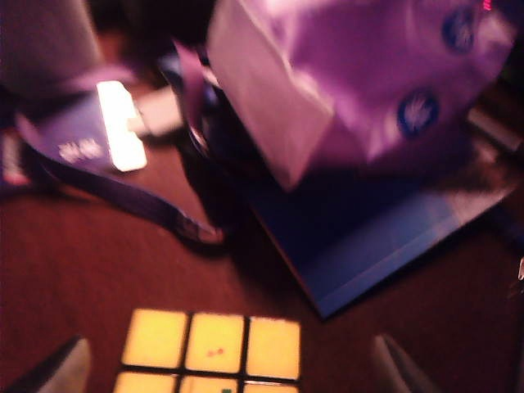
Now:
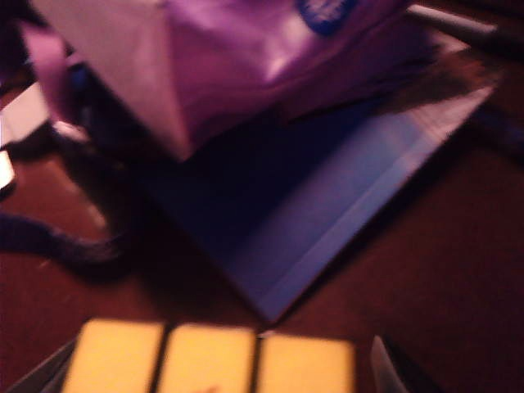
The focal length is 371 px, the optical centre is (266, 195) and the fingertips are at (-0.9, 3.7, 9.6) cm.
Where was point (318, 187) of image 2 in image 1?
[372, 232]
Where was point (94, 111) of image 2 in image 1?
[215, 124]
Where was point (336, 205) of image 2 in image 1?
[383, 249]
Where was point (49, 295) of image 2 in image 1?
[165, 256]
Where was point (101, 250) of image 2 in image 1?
[211, 235]
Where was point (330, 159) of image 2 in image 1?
[384, 214]
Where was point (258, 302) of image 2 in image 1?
[317, 303]
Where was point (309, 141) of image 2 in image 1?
[371, 197]
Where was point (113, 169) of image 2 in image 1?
[224, 177]
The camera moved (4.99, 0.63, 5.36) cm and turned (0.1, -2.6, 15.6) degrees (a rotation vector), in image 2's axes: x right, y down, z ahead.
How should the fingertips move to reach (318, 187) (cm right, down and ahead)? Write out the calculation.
Same point in image 1: (372, 232)
Lens distortion: small
With the camera's turn undone = (372, 232) rotated by (-0.1, 2.6, -15.6) degrees = (397, 201)
Parallax in x = 397 - 318 = 79 px
Pixels from centre = 397 - 266 = 131 px
Depth = (focal length * move right - pixels from centre * move ahead) / parallax = (371 * 4.99 - 131 * 5.36) / 79 = (1851.29 - 702.16) / 79 = 1149.13 / 79 = 14.5 cm
Right of the camera = (x - centre x) * depth / focal length = (318 - 266) * 14.5 / 371 = 2.0 cm
Down from the camera = (y - centre y) * depth / focal length = (187 - 195) * 14.5 / 371 = -0.3 cm
From the fingertips = (right, down, depth) - fingertips = (2.0, -0.3, 14.5) - (-0.9, 3.7, 9.6) = (2.9, -4.0, 4.9) cm
Between the fingers? no
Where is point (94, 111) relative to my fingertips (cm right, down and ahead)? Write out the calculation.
Same point in image 1: (215, 124)
Lens distortion: small
With the camera's turn undone = (215, 124) rotated by (-0.1, 2.6, -15.6) degrees = (215, 139)
Parallax in x = 215 - 94 = 121 px
Pixels from centre = 215 - 266 = -51 px
Depth = (focal length * move right - pixels from centre * move ahead) / parallax = (371 * 4.99 - (-51) * 5.36) / 121 = (1851.29 - (-273.36)) / 121 = 2124.65 / 121 = 17.6 cm
Right of the camera = (x - centre x) * depth / focal length = (94 - 266) * 17.6 / 371 = -8.2 cm
Down from the camera = (y - centre y) * depth / focal length = (111 - 195) * 17.6 / 371 = -4.0 cm
From the fingertips = (right, down, depth) - fingertips = (-8.2, -4.0, 17.6) - (-0.9, 3.7, 9.6) = (-7.3, -7.7, 8.0) cm
Between the fingers? no
